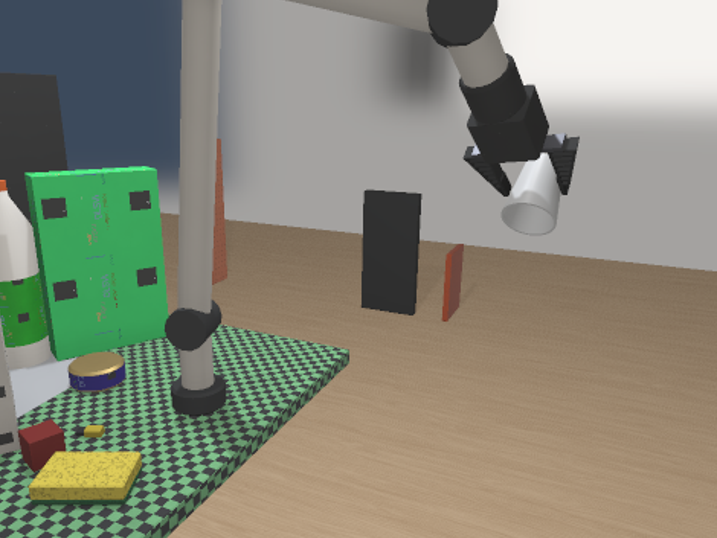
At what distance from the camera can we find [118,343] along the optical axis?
1.047 m

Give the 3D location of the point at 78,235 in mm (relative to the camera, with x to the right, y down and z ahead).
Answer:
(-472, -56, 963)

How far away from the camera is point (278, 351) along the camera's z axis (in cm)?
105.5

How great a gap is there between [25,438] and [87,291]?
1.158 ft

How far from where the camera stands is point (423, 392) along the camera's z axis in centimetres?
246.2

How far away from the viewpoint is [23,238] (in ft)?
3.028

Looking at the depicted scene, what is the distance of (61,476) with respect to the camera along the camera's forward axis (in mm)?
644

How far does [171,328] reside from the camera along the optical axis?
2.614 feet

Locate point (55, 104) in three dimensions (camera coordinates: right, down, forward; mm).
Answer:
(-618, -336, 1167)

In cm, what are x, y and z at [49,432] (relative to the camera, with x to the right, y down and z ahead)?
(-38.4, 20.3, 70.3)

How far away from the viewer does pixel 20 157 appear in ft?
3.646

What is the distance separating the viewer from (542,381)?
2589 mm

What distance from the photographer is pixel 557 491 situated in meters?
1.851
